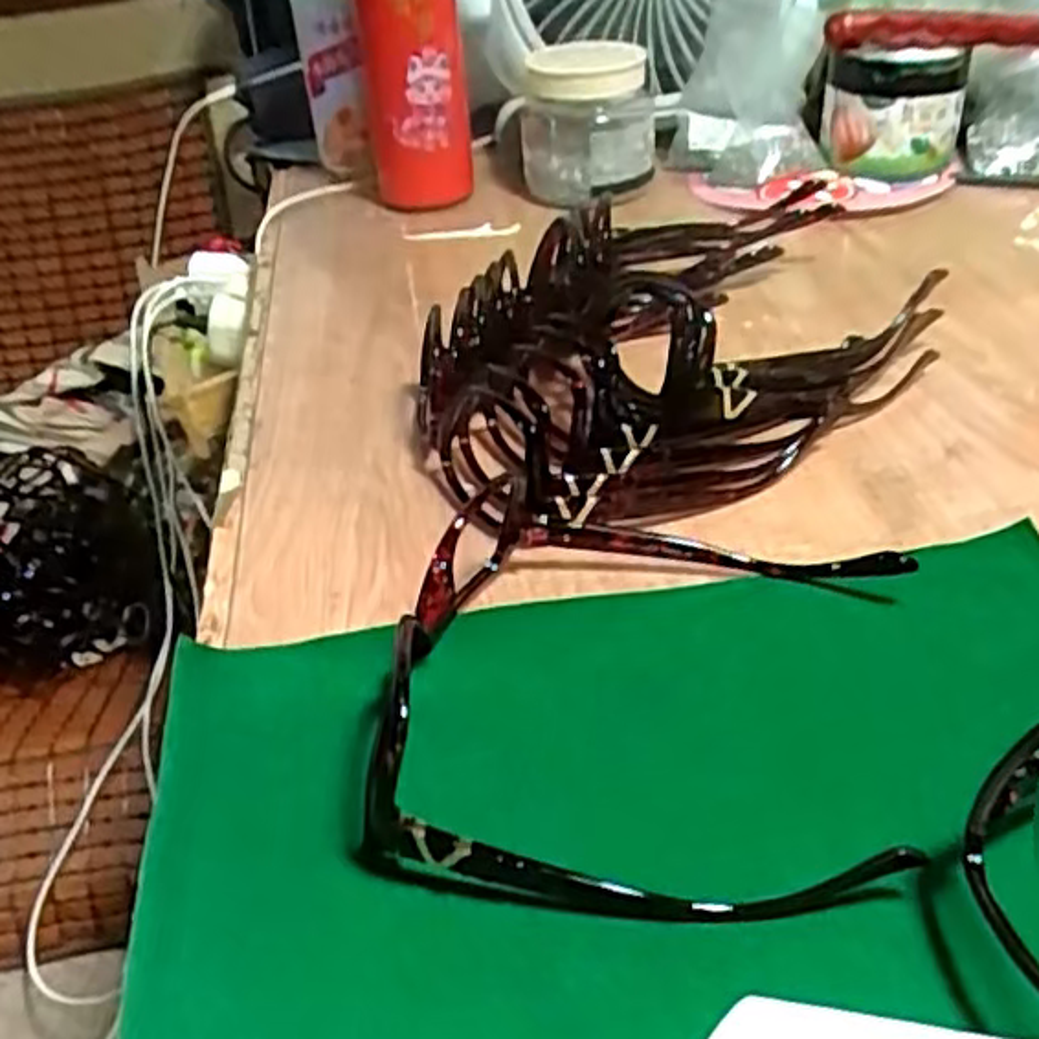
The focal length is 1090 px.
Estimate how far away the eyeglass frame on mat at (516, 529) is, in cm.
32.4
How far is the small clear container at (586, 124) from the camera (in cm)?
73.2
